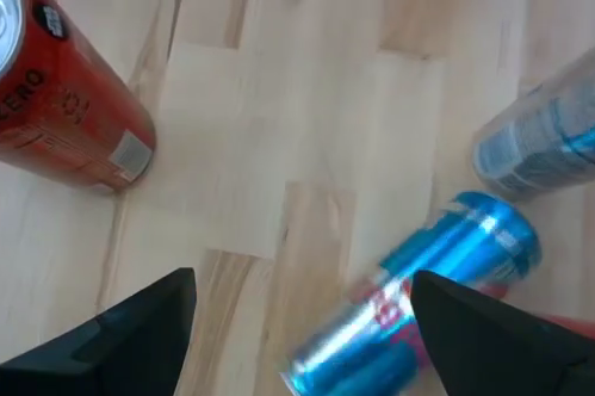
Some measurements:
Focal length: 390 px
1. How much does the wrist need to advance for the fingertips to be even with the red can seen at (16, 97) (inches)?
The red can seen at (16, 97) is 1.3 inches ahead.
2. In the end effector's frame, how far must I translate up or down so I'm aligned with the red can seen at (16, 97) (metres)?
The TCP, moving up or down in the tool frame to center on the red can seen at (16, 97), needs to go 0.050 metres up.
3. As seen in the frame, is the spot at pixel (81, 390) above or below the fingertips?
In the frame, the spot at pixel (81, 390) is below the fingertips.
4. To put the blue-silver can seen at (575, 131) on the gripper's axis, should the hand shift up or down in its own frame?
In gripper coordinates, pointing straight at the blue-silver can seen at (575, 131) requires the gripper to move up.
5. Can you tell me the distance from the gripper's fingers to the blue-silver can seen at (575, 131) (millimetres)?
I'd put it at 132 millimetres.
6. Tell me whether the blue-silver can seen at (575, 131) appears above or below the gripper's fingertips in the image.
The blue-silver can seen at (575, 131) appears above the gripper's fingertips in the image.
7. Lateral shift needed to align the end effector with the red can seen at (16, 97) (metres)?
About 0.093 metres left, I think.
